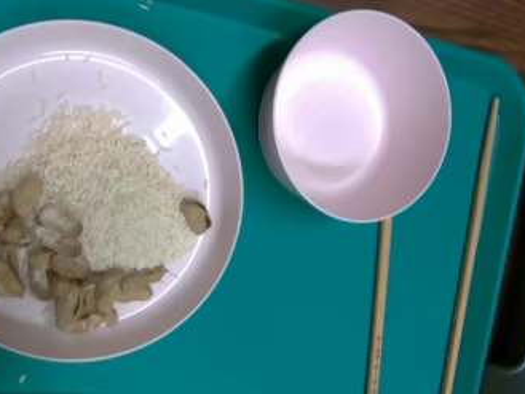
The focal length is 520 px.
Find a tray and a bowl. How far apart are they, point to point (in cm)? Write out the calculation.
Tray: at (228, 393), depth ≈ 34.9 cm
Bowl: at (356, 98), depth ≈ 33.9 cm
Gap across the image ≈ 21.3 cm
Depth gap = 34.9 - 33.9 = 1.0 cm
Total distance = √(gap across the image² + depth gap²) = √(21.3² + 1.0²) = 21.3 cm
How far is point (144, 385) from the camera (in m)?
0.330
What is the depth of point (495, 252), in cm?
38.6
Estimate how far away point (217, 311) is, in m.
0.337
